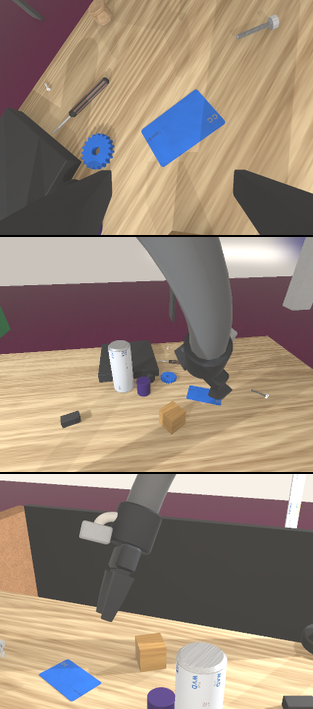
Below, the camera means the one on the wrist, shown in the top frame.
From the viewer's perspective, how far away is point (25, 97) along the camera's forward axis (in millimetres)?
1437

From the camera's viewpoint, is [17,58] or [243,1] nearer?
[243,1]

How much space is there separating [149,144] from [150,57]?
12.6 centimetres

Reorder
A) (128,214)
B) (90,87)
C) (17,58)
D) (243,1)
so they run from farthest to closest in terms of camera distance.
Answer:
(17,58), (90,87), (243,1), (128,214)

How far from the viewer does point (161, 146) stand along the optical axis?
0.671ft

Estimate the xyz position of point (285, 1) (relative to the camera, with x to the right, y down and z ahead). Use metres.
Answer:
(0.150, -0.135, 0.204)

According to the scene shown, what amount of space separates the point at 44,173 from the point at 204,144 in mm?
203

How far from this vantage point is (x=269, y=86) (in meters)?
0.182

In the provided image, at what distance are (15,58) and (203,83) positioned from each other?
6.920 feet

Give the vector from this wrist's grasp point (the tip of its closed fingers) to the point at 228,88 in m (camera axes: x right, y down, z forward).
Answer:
(0.072, -0.070, 0.096)

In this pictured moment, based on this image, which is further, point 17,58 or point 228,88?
point 17,58

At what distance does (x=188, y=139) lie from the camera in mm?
195

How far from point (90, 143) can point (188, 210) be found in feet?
0.476

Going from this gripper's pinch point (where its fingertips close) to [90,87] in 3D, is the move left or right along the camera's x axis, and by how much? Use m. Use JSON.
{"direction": "left", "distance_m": 0.115}

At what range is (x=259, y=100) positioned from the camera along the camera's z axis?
0.182m

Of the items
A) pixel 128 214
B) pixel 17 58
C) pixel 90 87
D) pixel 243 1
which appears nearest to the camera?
pixel 128 214

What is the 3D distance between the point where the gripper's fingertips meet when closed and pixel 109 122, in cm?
16.4

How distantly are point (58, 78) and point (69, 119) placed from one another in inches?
3.63

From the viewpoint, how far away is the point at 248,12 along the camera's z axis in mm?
217

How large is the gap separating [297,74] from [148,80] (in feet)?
0.548

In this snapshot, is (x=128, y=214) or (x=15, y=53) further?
(x=15, y=53)

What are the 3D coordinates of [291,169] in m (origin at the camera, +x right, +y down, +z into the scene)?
(0.119, 0.046, 0.155)

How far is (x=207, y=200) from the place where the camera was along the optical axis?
0.563ft

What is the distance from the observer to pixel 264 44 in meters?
0.198

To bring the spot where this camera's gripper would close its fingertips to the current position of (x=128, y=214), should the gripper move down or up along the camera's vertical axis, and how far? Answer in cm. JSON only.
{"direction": "down", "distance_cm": 7.1}

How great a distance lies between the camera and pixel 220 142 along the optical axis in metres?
0.183

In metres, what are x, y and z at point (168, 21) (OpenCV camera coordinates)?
(0.017, -0.143, 0.261)
